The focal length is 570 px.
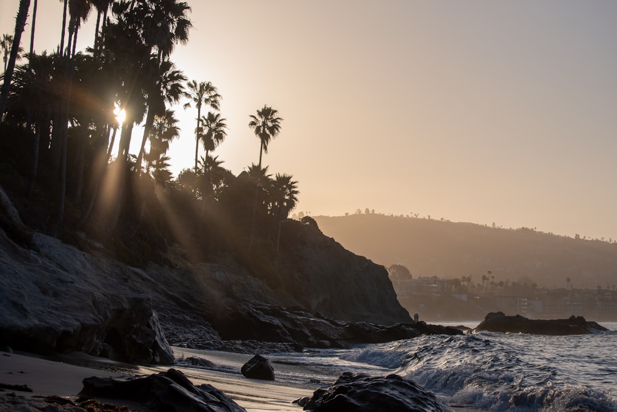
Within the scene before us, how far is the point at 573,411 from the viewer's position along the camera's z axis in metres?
13.1

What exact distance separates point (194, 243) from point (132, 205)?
13899 millimetres

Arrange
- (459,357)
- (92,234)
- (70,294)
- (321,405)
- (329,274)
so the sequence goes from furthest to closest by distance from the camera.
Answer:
1. (329,274)
2. (92,234)
3. (459,357)
4. (70,294)
5. (321,405)

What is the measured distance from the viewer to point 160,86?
3506 centimetres

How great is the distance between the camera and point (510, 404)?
568 inches

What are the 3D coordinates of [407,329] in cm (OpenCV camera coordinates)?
(755, 946, 4350)

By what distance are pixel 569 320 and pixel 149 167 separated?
5258cm

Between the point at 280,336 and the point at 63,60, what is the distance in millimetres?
21142

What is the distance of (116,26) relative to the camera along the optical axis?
32156 millimetres

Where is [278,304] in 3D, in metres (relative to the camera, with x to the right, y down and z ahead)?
(-2.66, 8.76, 50.31)

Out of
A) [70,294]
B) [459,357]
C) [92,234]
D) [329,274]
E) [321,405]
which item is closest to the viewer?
[321,405]

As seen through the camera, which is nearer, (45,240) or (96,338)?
(96,338)

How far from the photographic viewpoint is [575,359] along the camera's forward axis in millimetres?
25500

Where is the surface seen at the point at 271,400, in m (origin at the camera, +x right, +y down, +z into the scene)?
(-0.68, 3.56, 10.37)

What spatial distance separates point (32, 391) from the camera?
580cm

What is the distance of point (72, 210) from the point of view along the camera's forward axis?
31766 mm

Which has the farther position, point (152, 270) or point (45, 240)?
point (152, 270)

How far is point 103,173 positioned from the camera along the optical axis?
32.8 meters

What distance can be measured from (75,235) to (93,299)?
19.2 meters

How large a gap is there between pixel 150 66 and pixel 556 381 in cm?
2620

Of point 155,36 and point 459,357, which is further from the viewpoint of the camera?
point 155,36

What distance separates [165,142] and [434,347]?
1204 inches

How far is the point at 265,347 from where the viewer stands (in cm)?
3069
